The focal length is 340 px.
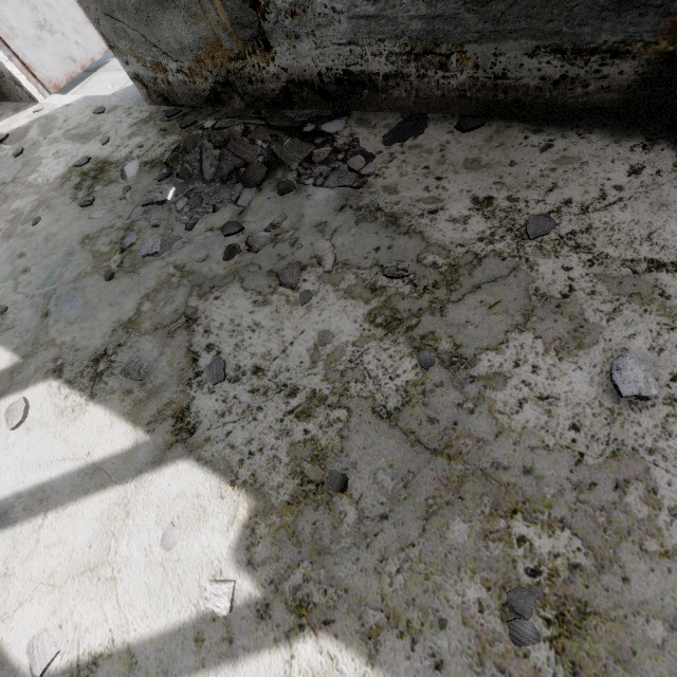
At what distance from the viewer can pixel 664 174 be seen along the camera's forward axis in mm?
1937

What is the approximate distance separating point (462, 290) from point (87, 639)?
8.13ft

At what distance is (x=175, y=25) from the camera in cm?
299

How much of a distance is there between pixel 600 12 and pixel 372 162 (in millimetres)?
1444

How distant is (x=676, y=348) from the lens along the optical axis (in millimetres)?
1511

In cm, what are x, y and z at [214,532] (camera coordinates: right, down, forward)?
(-59, 92, 161)

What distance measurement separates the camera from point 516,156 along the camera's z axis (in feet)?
7.44

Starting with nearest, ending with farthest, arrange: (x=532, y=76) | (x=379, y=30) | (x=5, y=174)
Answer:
(x=532, y=76) < (x=379, y=30) < (x=5, y=174)

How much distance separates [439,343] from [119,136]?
4293 mm

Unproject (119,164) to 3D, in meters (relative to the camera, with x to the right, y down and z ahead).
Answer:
(-2.28, -1.81, 3.52)

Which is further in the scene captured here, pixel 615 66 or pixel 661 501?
pixel 615 66

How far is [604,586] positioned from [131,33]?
5.23 metres

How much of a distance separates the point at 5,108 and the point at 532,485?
8145 mm

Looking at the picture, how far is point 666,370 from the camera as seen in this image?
1.48 m

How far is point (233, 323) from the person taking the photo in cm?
218

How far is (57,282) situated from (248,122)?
2.09 meters

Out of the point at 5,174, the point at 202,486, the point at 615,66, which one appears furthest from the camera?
the point at 5,174

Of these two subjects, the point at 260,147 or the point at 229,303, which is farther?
the point at 260,147

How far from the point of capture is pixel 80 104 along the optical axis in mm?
4543

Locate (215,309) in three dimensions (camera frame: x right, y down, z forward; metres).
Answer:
(-0.83, -0.20, 2.27)

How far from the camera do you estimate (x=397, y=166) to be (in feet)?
8.20

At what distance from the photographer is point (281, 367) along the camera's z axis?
6.37 ft

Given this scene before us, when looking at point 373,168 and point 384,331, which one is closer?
point 384,331
